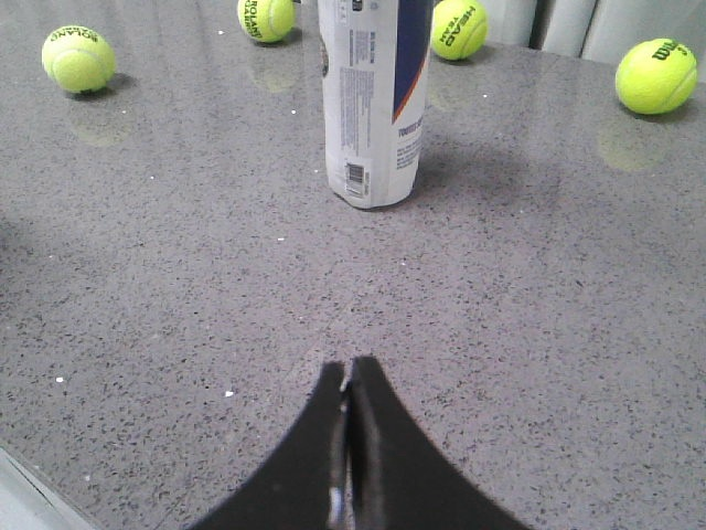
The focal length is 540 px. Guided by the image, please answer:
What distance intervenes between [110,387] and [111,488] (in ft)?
0.204

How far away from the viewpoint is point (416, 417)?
0.295 m

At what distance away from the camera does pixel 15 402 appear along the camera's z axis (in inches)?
12.20

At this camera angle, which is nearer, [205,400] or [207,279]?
[205,400]

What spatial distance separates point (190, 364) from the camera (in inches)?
12.82

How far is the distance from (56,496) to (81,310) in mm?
123

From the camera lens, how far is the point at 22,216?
433mm

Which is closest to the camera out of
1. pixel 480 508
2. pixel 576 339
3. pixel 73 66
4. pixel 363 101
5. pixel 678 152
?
pixel 480 508

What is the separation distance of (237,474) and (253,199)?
0.228 metres

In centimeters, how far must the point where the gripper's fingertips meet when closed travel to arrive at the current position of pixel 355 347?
21.6

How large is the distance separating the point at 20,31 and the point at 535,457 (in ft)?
2.609

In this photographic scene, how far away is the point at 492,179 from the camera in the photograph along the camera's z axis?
453 mm

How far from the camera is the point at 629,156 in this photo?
0.473m

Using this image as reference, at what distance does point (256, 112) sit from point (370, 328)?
0.983ft

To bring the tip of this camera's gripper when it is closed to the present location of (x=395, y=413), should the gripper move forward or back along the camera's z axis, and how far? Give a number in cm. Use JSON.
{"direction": "back", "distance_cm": 2.7}

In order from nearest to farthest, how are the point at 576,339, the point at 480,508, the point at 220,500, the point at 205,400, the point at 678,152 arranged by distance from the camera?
the point at 480,508
the point at 220,500
the point at 205,400
the point at 576,339
the point at 678,152

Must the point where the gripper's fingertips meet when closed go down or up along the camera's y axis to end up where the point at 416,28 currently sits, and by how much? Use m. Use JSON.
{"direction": "up", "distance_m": 0.169}

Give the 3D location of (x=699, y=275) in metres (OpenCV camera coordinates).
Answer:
(0.234, 0.016, 0.367)

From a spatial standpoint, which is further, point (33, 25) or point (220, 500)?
point (33, 25)

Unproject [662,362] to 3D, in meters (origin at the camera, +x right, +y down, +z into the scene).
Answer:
(0.181, 0.064, 0.317)

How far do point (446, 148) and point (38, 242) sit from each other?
1.120ft

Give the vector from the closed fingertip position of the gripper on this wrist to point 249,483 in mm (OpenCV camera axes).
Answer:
(-16, -2, -46)

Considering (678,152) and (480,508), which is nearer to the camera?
(480,508)

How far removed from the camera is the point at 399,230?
0.409m

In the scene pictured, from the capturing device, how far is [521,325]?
1.115 feet

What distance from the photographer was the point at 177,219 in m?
0.427

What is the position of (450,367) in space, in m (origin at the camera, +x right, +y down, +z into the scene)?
(0.059, 0.067, 0.319)
